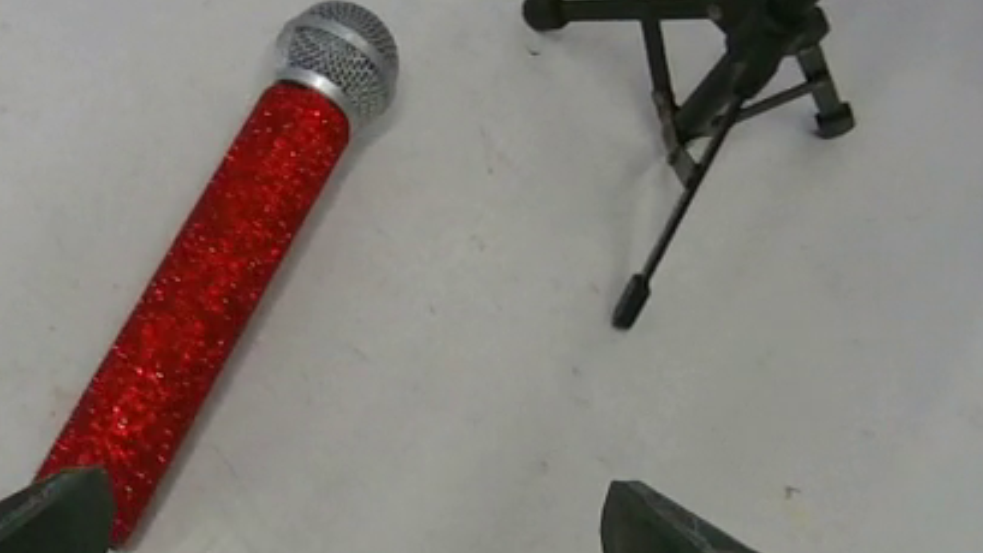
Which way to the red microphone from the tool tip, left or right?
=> Left
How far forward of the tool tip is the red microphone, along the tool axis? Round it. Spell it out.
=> Sixteen centimetres
